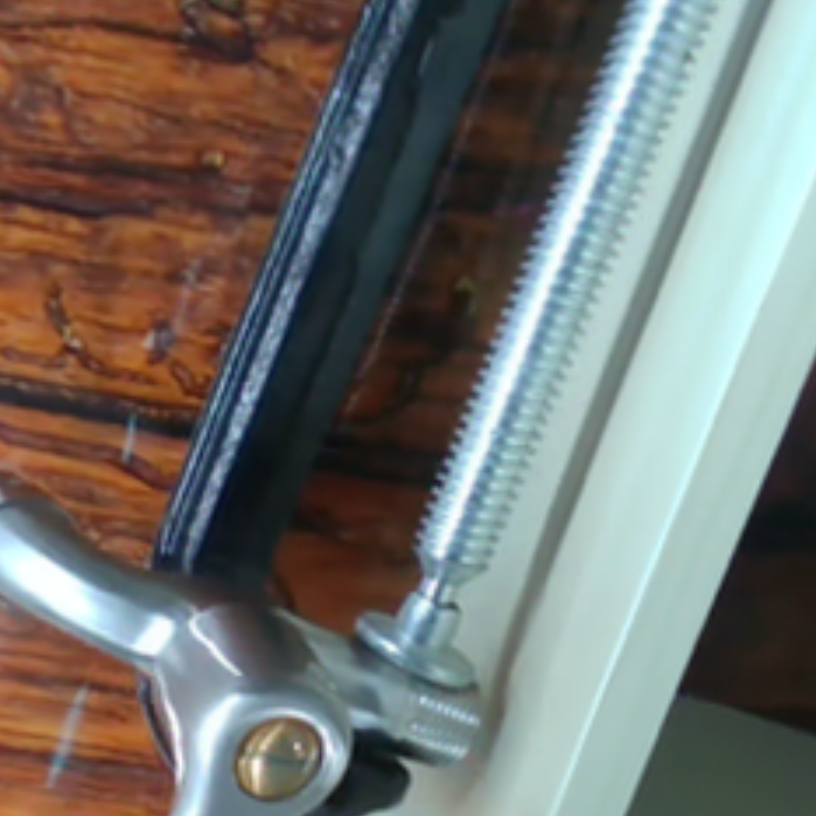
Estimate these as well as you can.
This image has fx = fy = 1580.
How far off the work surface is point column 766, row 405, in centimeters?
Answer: approximately 17.1 cm
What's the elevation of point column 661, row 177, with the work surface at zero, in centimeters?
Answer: approximately 11.3 cm
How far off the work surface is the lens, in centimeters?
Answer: approximately 41.5 cm
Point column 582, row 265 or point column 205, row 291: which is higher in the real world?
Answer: point column 582, row 265
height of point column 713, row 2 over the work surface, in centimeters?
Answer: approximately 11.7 cm
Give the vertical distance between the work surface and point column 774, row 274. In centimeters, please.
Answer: approximately 17.1 cm
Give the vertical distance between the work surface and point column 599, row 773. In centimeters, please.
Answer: approximately 17.2 cm
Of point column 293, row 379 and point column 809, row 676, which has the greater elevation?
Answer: point column 293, row 379
